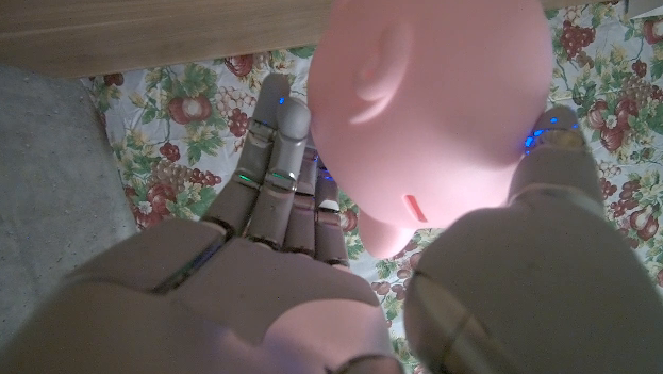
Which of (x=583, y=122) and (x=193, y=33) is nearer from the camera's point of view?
(x=193, y=33)

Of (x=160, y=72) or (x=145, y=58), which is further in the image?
(x=160, y=72)

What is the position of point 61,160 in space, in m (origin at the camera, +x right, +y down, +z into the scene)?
(-0.529, -0.047, 0.476)

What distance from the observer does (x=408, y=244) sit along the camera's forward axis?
23.93 inches

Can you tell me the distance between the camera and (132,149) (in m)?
0.55

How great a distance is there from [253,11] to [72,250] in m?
0.53

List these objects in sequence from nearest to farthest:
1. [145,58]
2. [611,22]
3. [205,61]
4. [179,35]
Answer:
[179,35] < [145,58] < [205,61] < [611,22]

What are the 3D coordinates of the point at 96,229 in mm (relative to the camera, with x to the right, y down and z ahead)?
(-503, 85, 514)

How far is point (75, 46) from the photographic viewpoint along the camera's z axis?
0.39 m

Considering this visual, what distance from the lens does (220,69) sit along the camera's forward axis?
535 millimetres

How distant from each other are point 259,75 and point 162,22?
7.68 inches

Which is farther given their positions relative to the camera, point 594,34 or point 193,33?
point 594,34

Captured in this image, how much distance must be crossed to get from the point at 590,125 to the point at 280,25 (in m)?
0.77

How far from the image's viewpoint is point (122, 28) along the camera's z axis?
365 mm

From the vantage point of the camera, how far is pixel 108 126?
545mm

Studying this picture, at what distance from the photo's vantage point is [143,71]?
530 mm

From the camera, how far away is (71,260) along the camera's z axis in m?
0.46

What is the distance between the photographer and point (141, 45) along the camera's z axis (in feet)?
1.36

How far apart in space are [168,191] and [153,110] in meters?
0.17

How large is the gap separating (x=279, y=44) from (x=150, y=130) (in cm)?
34.2

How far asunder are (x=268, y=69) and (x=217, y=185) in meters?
0.27

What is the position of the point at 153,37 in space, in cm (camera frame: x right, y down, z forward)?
(-29.1, -22.5, 40.3)

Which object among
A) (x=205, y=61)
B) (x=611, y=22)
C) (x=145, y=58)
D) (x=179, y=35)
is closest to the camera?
(x=179, y=35)
